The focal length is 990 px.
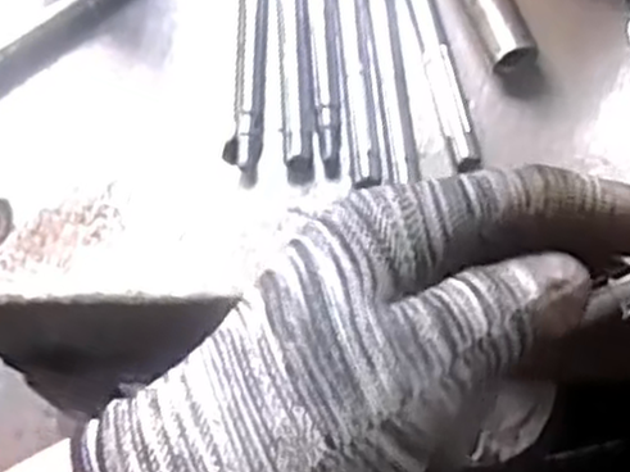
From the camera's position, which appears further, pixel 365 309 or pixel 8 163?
pixel 8 163

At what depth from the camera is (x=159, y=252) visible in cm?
39.2

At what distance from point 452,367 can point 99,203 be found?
8.11 inches

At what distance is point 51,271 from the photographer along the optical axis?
391 mm

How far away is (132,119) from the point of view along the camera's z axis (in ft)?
1.365

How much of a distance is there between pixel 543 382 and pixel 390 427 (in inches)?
21.23

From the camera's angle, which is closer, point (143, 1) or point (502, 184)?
point (502, 184)

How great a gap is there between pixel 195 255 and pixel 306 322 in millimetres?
157

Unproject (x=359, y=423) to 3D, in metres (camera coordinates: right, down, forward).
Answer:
(0.011, 0.044, 0.232)

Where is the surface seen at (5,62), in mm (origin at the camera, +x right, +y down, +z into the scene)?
(-125, -71, 416)

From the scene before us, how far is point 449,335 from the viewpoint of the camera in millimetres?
238

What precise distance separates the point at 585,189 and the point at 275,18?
0.195 metres

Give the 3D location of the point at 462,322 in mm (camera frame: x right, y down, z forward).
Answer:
(36, 21, 240)

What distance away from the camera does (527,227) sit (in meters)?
0.259

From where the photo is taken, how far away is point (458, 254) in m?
0.255

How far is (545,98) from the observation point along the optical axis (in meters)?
0.406

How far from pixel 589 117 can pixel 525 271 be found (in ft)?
0.553

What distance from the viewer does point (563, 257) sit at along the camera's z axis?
26.1cm

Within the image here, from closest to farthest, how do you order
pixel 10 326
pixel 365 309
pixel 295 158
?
pixel 365 309
pixel 295 158
pixel 10 326

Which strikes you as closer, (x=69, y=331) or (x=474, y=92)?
(x=474, y=92)

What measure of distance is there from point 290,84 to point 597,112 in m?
0.127

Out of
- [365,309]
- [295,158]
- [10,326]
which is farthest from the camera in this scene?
[10,326]

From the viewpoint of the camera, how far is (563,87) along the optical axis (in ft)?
1.335
